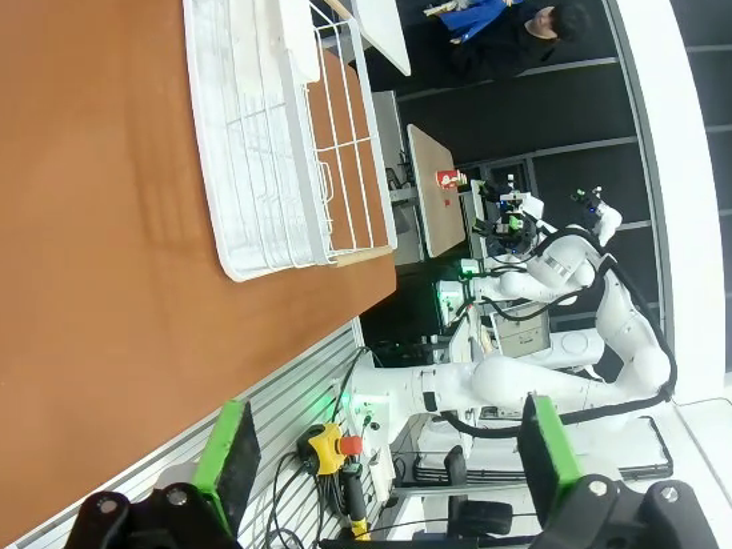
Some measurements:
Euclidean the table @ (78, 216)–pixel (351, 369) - 81 centimetres
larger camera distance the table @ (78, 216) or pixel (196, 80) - pixel (196, 80)
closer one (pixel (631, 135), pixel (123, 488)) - pixel (123, 488)
